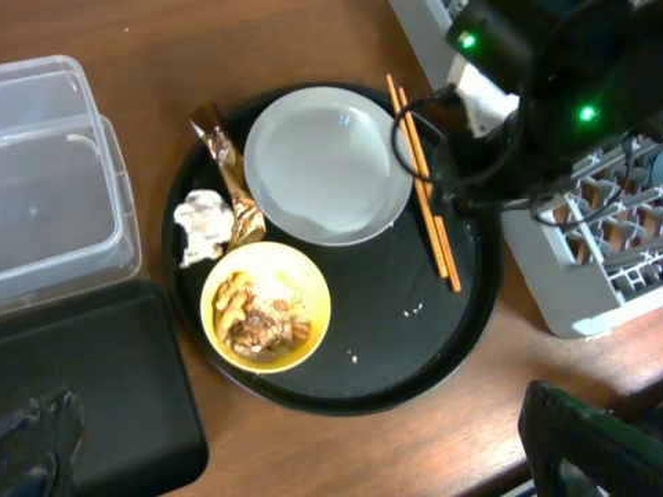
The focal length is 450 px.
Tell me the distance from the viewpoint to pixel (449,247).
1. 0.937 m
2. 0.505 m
2.
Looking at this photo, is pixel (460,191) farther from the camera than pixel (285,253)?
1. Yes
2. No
2.
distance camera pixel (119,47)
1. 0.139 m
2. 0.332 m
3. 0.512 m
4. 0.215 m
3.
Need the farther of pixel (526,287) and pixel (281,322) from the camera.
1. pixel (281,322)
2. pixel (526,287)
2.
